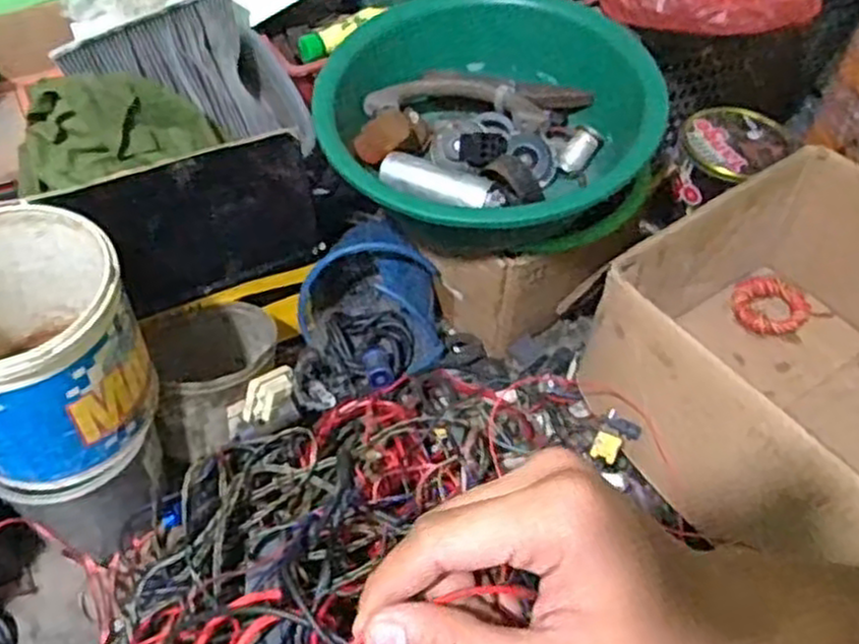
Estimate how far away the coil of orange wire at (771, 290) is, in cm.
99.4
